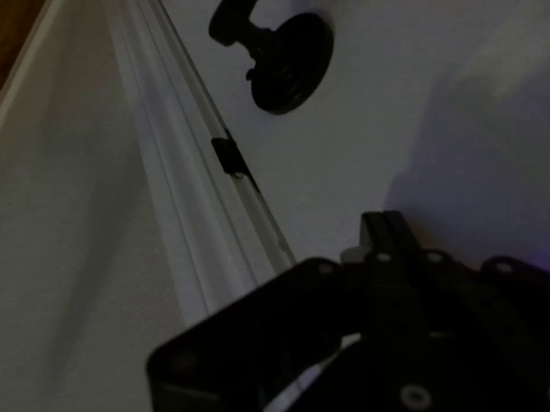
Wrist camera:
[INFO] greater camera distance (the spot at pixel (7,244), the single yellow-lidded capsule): not in this picture
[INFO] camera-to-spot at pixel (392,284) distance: 4.1 inches
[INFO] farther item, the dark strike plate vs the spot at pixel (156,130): the spot at pixel (156,130)
